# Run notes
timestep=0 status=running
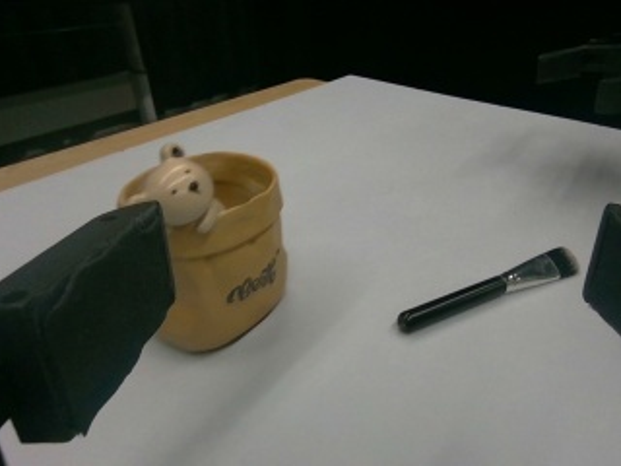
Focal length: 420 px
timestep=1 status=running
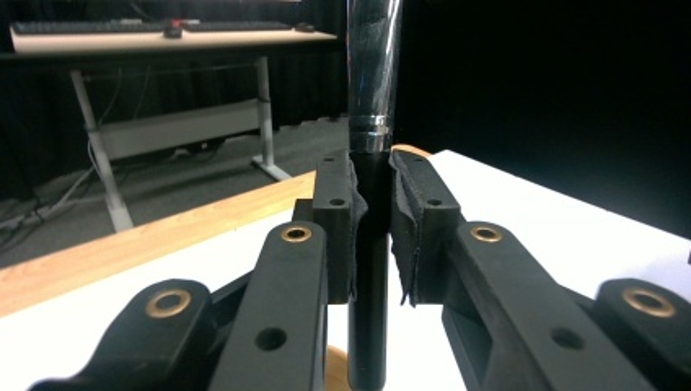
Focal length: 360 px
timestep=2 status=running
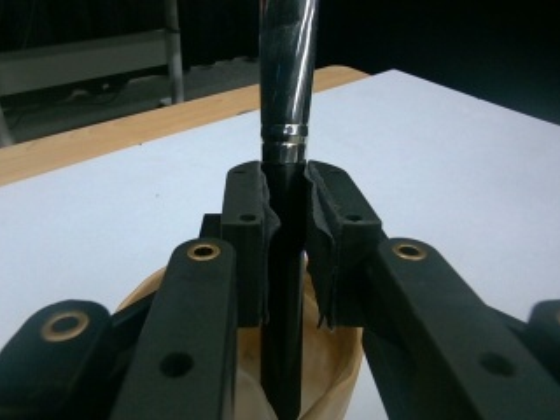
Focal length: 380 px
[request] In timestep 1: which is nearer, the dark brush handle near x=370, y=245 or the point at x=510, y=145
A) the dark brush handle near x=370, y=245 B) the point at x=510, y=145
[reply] A)
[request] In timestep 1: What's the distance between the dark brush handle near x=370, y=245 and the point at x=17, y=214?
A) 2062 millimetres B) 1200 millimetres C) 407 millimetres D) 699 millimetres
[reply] A)
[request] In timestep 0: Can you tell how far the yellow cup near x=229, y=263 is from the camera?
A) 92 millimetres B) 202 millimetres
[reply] B)
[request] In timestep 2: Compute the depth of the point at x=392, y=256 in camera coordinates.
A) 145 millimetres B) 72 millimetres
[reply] B)
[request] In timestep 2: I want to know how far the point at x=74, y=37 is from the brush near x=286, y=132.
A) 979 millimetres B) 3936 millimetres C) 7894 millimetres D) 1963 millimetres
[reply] D)
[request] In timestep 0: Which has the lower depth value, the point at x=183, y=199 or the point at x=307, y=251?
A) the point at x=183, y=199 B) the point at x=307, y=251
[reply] A)
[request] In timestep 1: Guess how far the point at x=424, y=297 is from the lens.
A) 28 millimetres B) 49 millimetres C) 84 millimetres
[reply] C)
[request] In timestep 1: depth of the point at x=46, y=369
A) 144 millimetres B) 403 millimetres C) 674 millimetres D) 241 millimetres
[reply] D)
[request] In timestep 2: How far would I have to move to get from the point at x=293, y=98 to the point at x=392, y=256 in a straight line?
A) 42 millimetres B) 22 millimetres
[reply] A)
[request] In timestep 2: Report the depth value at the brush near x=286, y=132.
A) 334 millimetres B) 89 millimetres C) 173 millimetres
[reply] B)
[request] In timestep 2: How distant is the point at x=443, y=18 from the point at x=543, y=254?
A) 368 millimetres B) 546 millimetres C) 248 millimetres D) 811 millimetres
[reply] D)
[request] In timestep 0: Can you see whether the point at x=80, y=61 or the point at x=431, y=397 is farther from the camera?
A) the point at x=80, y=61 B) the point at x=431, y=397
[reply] A)
